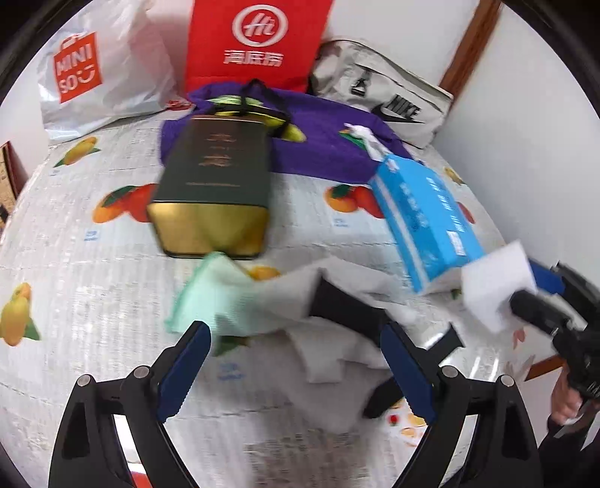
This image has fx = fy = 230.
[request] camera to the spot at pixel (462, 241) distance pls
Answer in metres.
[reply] Roughly 0.184 m.
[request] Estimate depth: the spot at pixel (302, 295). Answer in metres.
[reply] I'd estimate 0.129 m.
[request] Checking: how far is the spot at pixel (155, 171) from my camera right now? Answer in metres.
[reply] The depth is 0.206 m.
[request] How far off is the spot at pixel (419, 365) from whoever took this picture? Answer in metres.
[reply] 0.072 m or so.
